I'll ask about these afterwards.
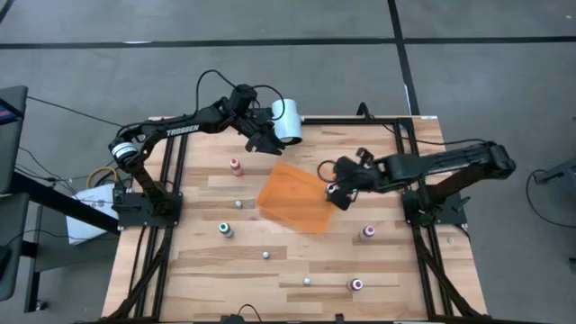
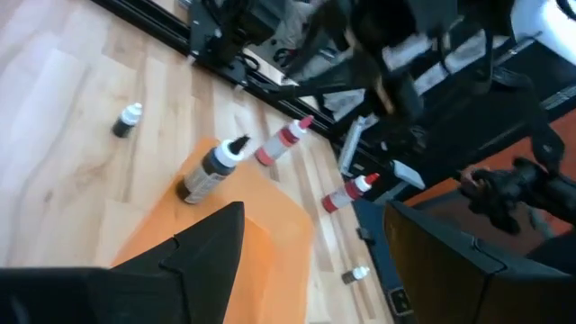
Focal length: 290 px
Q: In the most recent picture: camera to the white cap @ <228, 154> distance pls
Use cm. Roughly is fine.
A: roughly 31 centimeters
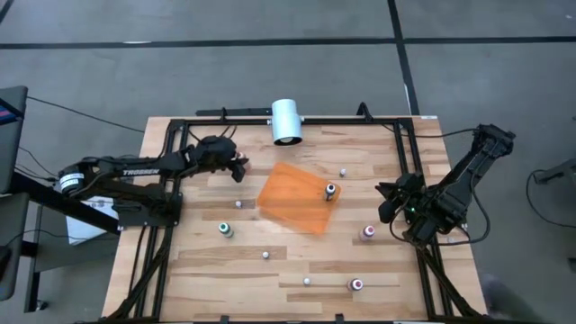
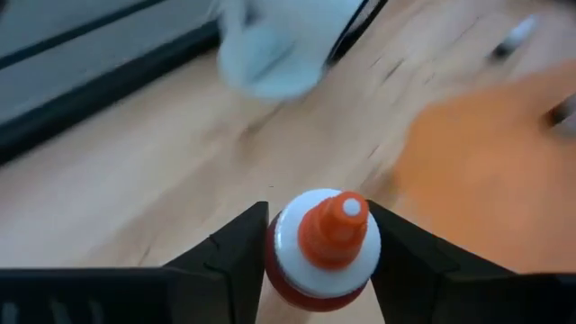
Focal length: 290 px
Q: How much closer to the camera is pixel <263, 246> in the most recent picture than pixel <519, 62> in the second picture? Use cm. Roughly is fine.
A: 202 centimeters
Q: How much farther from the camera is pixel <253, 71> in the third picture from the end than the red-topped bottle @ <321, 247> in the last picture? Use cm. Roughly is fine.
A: 58 centimeters
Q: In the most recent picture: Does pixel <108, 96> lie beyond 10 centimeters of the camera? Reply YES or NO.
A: YES
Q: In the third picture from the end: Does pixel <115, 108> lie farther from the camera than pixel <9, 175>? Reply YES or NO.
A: YES
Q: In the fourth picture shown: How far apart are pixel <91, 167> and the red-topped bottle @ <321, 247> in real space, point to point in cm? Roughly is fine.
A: roughly 21 centimeters
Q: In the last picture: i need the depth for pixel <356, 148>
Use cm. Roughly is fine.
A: roughly 25 centimeters
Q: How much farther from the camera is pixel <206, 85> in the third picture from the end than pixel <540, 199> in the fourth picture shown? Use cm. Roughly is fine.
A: 28 centimeters
